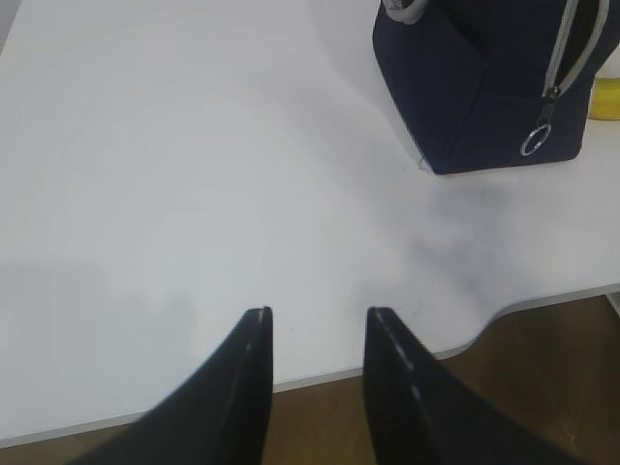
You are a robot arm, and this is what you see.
Where's the bag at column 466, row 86 relative to the claw, left or right? Right
How far in the gripper's pointing direction does the bag lie beyond the fingertips? 30 centimetres
How far above or below the gripper's pointing line does the bag sit in the in-hand camera? Up 4 centimetres
